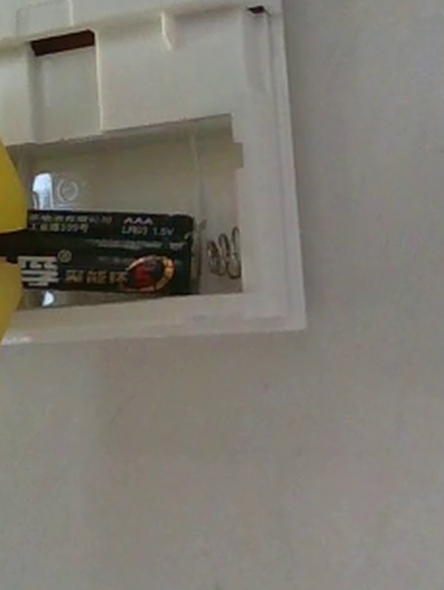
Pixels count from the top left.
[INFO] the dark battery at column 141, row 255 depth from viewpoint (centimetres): 9.9
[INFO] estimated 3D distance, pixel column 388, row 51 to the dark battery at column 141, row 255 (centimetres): 4.1
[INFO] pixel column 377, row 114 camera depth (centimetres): 9.5
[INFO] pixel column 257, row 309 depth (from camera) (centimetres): 9.4
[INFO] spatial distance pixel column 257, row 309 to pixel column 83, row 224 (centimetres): 2.6
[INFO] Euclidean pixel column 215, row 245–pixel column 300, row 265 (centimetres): 1.2
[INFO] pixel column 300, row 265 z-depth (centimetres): 9.7
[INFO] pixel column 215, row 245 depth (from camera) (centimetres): 10.0
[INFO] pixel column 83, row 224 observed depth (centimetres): 10.0
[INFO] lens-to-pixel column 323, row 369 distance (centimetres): 9.8
